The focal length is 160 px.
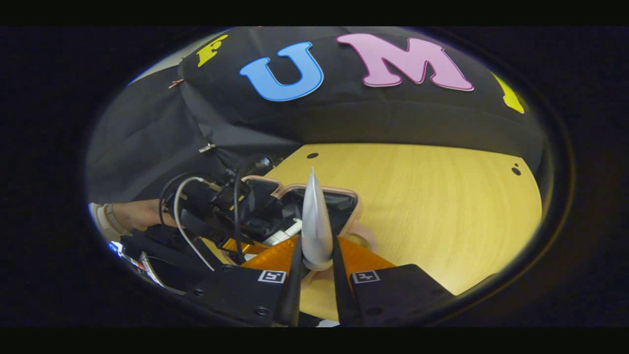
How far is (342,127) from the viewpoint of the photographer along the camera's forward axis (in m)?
0.548

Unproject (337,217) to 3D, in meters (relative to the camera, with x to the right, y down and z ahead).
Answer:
(0.050, 0.092, 0.334)

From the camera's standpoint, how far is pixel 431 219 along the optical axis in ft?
0.872

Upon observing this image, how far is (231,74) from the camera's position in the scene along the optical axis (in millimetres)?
413

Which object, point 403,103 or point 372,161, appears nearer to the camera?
point 403,103

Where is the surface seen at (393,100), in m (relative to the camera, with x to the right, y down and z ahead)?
(0.238, -0.277, 0.371)

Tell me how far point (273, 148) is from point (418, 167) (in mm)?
623

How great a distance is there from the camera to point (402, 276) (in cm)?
6.3

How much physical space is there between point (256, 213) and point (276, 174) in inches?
12.29

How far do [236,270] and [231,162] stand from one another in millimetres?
764

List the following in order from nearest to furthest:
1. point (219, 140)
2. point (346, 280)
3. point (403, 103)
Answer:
point (346, 280), point (403, 103), point (219, 140)

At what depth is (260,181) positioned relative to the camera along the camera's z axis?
47.8cm

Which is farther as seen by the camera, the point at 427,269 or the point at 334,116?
the point at 334,116

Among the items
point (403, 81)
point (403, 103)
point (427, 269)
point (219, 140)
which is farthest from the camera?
point (219, 140)

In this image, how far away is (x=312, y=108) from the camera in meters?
0.513

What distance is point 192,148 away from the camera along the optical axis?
557 millimetres

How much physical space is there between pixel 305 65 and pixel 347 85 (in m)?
0.156

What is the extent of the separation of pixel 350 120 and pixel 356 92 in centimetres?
12.7

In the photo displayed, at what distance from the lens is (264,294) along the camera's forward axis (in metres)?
0.053

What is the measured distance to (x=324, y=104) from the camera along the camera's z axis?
48.4 centimetres

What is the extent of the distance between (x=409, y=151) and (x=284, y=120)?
505mm

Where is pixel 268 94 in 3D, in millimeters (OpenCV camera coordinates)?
(-178, -374, 494)

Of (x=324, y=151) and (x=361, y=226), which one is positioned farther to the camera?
(x=324, y=151)
